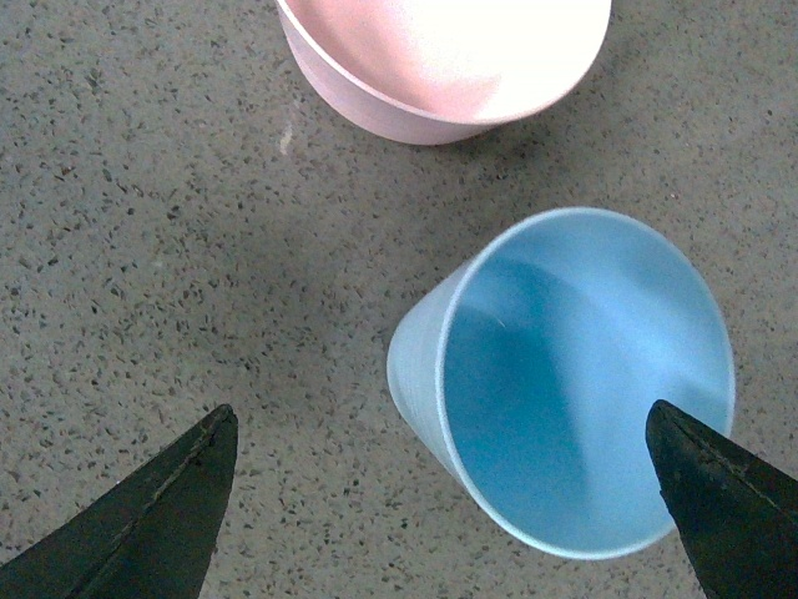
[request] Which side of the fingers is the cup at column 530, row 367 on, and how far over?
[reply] Maybe 4.1 cm right.
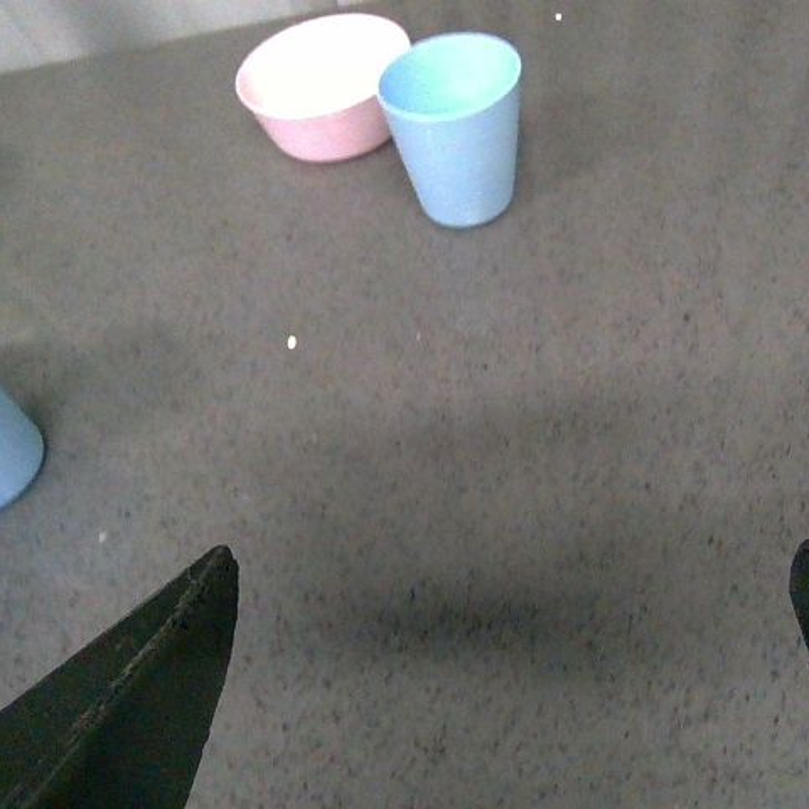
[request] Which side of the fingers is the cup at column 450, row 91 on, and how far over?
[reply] Maybe 1.3 cm left.
